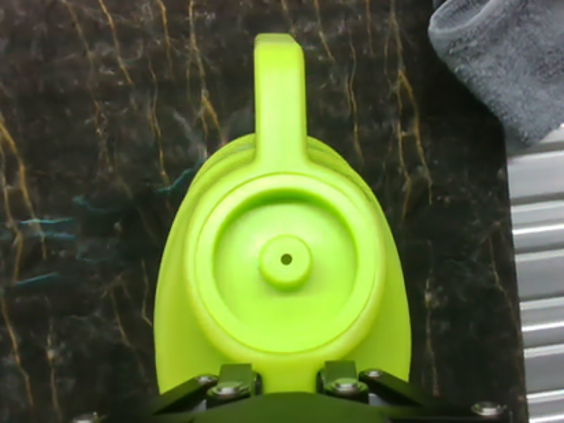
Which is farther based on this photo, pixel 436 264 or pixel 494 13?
pixel 436 264

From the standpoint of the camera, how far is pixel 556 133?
0.467 metres

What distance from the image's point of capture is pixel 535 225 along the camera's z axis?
47.9 centimetres

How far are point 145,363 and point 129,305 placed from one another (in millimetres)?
47

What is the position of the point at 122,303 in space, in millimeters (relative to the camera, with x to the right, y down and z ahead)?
(-121, 70, 477)

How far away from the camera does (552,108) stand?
1.427ft

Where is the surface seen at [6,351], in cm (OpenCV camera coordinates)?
(-20.9, 10.6, 48.0)

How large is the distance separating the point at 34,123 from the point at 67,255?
9.9 cm

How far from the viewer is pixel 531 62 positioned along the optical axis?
0.420 metres

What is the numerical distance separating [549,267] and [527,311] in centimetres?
3.9

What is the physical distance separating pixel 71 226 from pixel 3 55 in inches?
5.15

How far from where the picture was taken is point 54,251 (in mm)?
469

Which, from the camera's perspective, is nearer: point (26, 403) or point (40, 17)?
point (40, 17)

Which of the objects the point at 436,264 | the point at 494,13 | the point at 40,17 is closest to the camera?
the point at 494,13

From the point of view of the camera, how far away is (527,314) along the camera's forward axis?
490 millimetres

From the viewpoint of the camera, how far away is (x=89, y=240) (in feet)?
1.538

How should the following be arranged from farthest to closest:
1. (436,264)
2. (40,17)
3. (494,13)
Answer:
(436,264) → (40,17) → (494,13)

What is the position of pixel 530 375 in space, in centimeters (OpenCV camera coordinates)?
(20.0, 13.2, 49.8)

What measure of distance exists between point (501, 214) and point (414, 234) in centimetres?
7.0

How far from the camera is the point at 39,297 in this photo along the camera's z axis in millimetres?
475

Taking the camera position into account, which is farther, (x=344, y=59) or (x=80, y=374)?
(x=80, y=374)

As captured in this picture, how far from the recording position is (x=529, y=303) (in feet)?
1.603

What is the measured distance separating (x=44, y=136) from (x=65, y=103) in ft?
0.094
